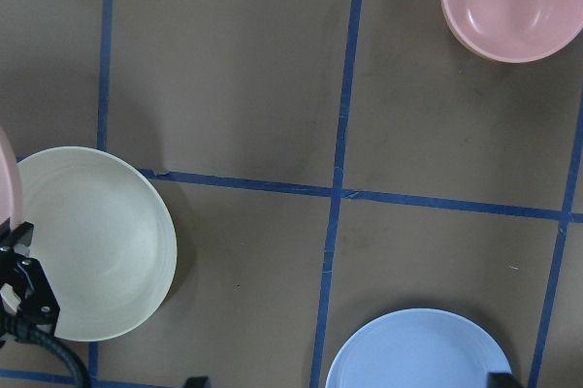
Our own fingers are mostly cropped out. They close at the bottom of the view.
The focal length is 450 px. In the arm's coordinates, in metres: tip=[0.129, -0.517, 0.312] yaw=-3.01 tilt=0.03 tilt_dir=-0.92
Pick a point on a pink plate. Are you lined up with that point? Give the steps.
Pink plate: pixel (509, 25)
Going straight down, the gripper lands at: (329, 251)
Error right in the image ≈ 0.178 m
Error up in the image ≈ 0.218 m
Image right, in the arm's axes = (cos(yaw), sin(yaw)) = (cos(-3.01), sin(-3.01)) = (-0.991, -0.131)
Image up, in the arm's axes = (-sin(yaw), cos(yaw)) = (0.131, -0.991)
Move = error right · image right + error up · image up = 0.178 · (-0.991, -0.131) + 0.218 · (0.131, -0.991) = (-0.148, -0.239) m
New position = tip + move = (0.129, -0.517) + (-0.148, -0.239) = (-0.019, -0.756) m
Distance to move = √((-0.148)² + (-0.239)²) = 0.281 m
Lined up (within 0.02 m)? 0.281 ≥ 0.02, so no
